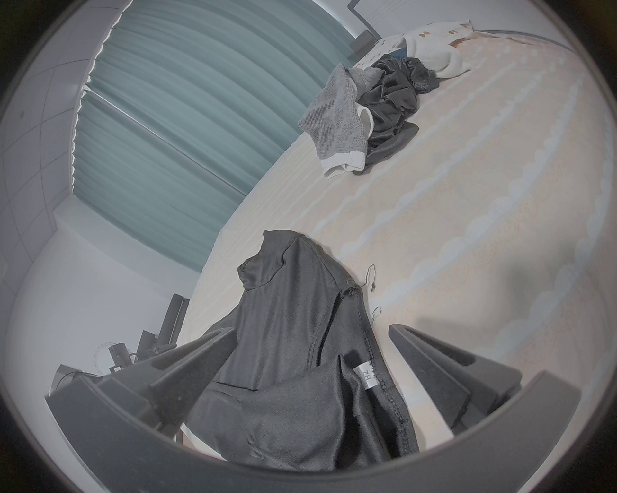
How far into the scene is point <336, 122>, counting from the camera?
263 millimeters.
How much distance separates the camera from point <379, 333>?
122 millimeters.
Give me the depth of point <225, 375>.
240 millimeters.
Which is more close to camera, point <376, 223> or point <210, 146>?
Point <376, 223>.
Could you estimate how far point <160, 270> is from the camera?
1862 millimeters.
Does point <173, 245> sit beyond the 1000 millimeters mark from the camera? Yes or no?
Yes.
